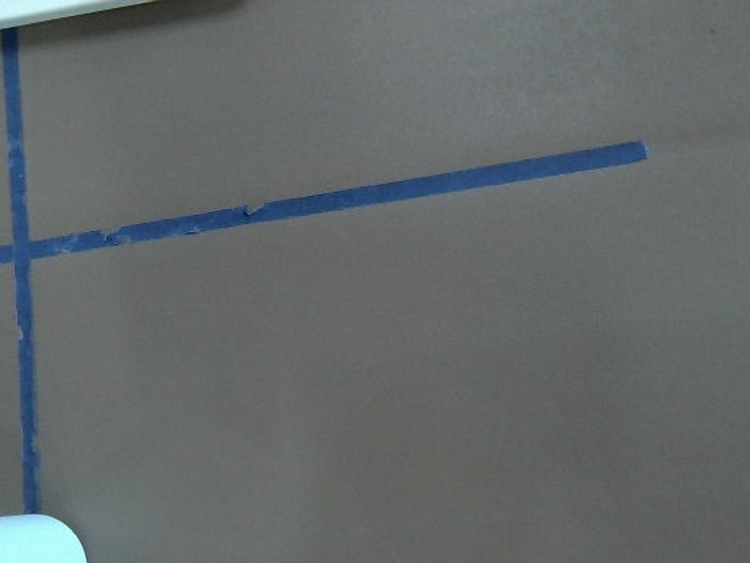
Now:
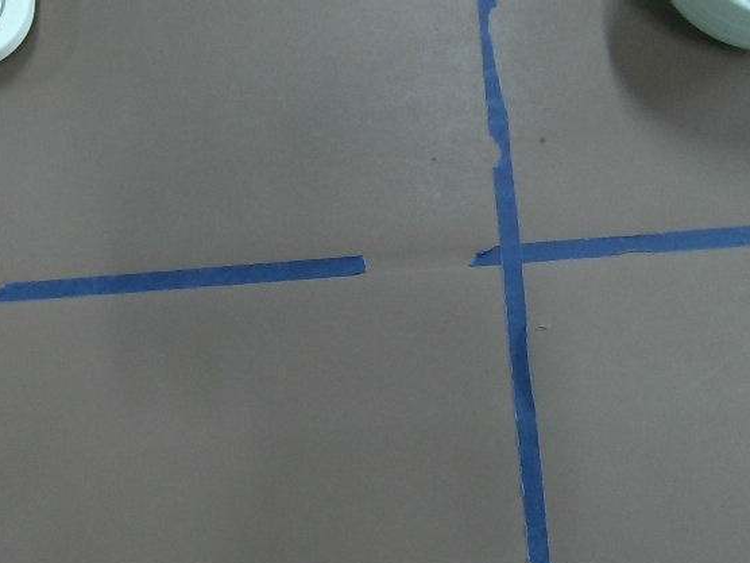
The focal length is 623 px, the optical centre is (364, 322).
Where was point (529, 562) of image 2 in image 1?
out of view
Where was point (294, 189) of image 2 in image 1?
[558, 79]
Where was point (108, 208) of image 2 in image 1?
[361, 118]
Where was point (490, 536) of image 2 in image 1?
out of view
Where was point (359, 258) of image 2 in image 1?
[639, 144]
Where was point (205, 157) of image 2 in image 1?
[458, 55]
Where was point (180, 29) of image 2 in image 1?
out of view
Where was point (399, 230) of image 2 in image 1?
[681, 110]
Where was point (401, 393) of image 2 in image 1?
[700, 283]
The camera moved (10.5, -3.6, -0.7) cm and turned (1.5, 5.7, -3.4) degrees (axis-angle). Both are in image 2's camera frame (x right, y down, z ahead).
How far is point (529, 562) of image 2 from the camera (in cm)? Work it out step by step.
Same point in image 1: out of view, so can't triangulate
Depth by eye: about 28.8 cm
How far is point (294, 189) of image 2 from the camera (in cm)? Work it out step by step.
Same point in image 1: (558, 79)
Lens distortion: small
Corrected for the turn = (558, 79) rotated by (-1.5, -5.7, 3.4) degrees = (503, 113)
Disparity in x = 503 - 294 = 209 px
Pixels from centre = 503 - 364 = 139 px
Depth = (focal length * move right - pixels from centre * move ahead) / disparity = (623 * 10.5 - 139 * (-0.7)) / 209 = (6541.5 - (-97.3)) / 209 = 6638.8 / 209 = 31.8 cm
